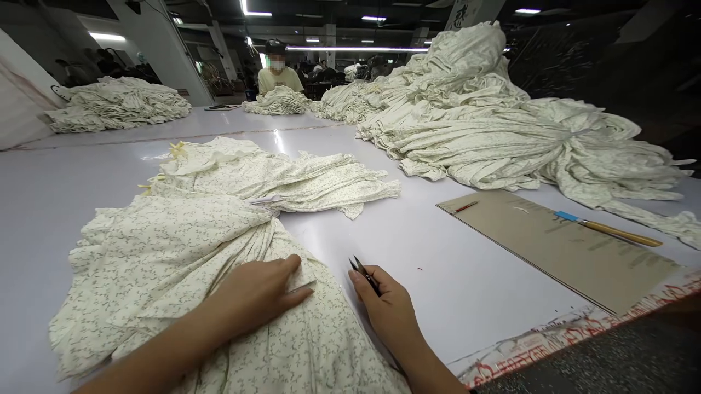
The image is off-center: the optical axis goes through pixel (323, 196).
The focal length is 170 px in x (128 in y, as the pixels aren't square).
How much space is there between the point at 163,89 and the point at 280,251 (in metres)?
1.764

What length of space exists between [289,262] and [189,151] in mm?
321

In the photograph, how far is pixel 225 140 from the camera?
387 millimetres

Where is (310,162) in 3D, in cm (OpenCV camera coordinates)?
(-3.6, -12.3, 46.1)

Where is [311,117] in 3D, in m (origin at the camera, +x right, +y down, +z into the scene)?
(-0.106, -0.877, 1.416)

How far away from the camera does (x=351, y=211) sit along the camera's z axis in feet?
1.334

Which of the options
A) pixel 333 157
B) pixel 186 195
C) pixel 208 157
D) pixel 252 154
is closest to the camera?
pixel 186 195

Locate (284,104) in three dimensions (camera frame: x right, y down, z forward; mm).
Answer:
(-291, -898, 1249)

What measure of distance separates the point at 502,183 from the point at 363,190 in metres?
0.412

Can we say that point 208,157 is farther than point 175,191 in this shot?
Yes

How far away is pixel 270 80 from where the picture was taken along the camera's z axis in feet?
5.281

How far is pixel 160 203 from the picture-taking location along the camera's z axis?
24.2 centimetres

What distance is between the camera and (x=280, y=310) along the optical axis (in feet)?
0.644

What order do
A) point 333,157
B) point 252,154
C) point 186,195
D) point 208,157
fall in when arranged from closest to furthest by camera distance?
1. point 186,195
2. point 208,157
3. point 252,154
4. point 333,157

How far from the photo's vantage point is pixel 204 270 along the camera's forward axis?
211 millimetres

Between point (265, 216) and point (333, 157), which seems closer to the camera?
point (265, 216)

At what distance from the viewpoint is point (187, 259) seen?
21.8 cm

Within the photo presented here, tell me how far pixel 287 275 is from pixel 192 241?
13.6 centimetres

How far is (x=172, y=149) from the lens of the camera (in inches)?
11.82

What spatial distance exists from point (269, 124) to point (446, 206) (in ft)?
4.897

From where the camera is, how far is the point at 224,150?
359 mm

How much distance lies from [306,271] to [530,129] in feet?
2.426

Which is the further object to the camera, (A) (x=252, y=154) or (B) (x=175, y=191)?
(A) (x=252, y=154)
